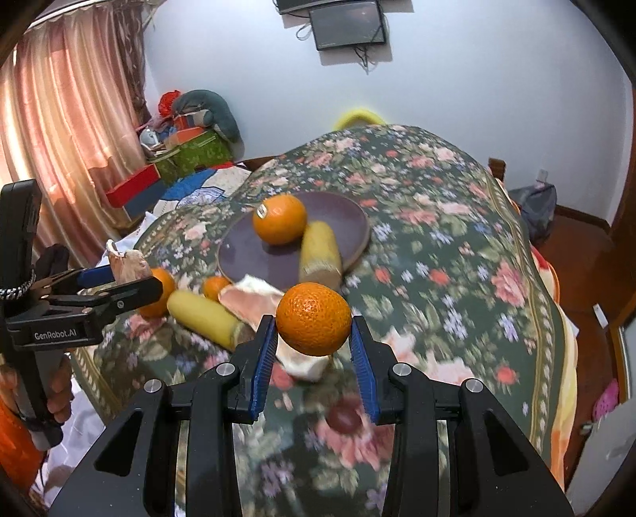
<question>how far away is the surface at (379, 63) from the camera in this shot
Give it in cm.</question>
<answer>98.7 cm</answer>
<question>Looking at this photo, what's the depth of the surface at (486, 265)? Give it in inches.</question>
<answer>9.0 in</answer>
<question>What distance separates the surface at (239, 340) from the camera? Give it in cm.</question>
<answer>19.0 cm</answer>
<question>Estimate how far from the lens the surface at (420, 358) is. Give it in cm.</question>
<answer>17.3 cm</answer>
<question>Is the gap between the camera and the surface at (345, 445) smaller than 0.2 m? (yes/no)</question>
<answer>Yes</answer>
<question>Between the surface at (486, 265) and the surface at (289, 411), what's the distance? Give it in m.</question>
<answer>0.250 m</answer>
